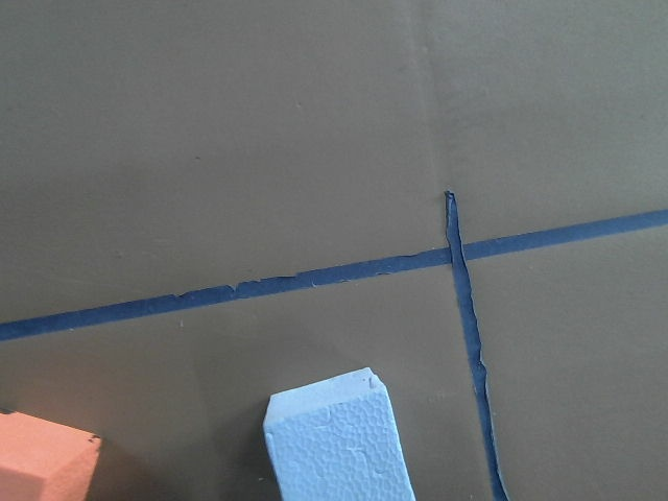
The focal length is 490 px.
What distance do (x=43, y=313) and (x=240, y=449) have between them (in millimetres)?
135

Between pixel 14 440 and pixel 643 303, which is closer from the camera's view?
pixel 14 440

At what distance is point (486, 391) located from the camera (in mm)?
289

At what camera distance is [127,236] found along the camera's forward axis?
27.8cm

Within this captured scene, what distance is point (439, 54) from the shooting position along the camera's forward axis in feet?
0.974

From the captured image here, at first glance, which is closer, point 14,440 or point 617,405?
point 14,440

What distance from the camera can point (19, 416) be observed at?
0.863 feet

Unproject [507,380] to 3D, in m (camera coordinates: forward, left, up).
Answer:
(0.291, -0.104, -0.076)

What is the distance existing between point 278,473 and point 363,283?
0.375 feet

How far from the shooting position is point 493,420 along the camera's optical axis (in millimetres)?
289

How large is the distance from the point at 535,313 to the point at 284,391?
158mm

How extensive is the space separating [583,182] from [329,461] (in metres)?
0.224

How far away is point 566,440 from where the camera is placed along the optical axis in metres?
0.292

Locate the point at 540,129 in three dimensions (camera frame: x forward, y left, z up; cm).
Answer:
(30.0, -12.7, 7.6)

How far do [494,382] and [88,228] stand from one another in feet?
0.831

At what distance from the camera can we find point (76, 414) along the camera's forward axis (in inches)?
10.65

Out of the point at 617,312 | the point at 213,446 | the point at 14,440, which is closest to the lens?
the point at 14,440

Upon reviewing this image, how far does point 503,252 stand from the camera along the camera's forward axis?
294 mm

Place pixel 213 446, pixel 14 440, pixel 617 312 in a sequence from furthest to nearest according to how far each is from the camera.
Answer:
pixel 617 312 → pixel 213 446 → pixel 14 440

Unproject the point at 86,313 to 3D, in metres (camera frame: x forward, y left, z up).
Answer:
(0.274, 0.140, -0.034)

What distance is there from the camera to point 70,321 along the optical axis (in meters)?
0.273

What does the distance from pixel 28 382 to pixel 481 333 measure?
0.260 m

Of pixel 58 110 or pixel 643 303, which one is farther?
pixel 643 303
